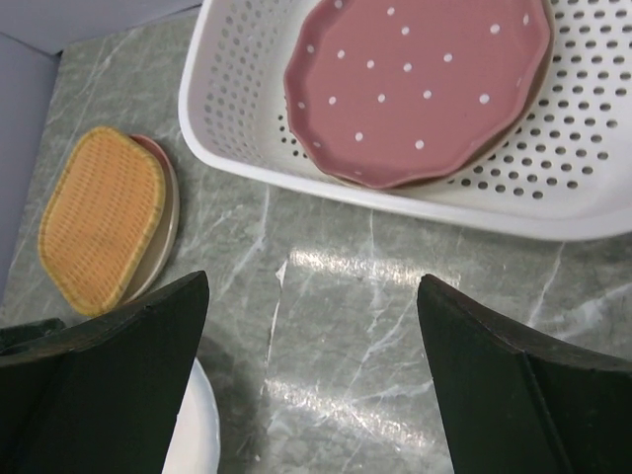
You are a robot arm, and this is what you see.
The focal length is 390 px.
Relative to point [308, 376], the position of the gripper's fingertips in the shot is higher.
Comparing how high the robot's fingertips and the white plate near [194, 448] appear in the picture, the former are higher.
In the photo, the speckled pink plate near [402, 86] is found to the right of the gripper.
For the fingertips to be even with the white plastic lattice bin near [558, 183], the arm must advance 10.9 centimeters.
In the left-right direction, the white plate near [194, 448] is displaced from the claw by 11.4 centimeters to the left.
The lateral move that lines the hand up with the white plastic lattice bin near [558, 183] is 16.0 centimeters to the right.
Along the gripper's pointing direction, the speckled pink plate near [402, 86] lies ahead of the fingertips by 19.3 centimeters.
